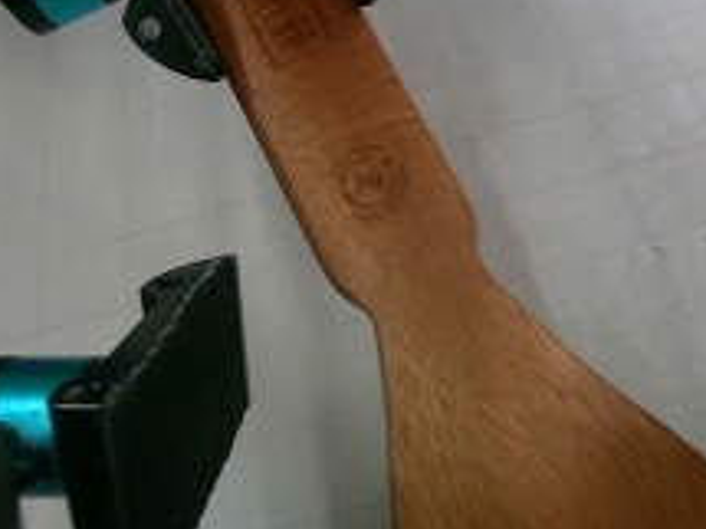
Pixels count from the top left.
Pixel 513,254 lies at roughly 16 cm from the camera.
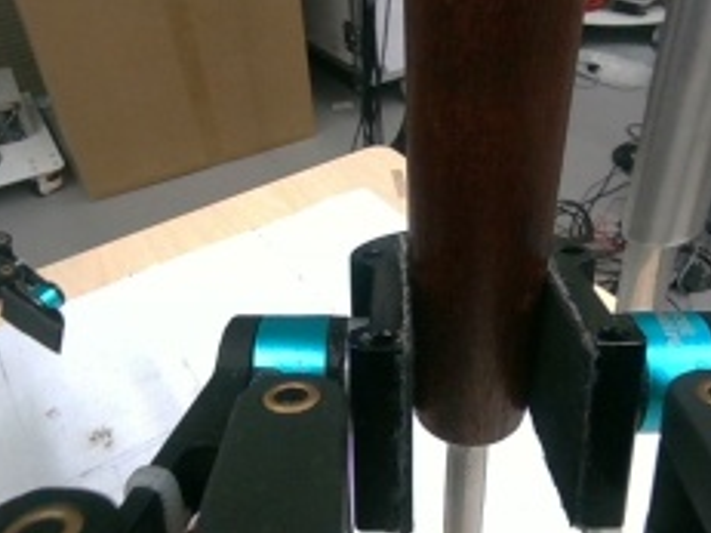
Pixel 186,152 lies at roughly 210 cm from the camera.
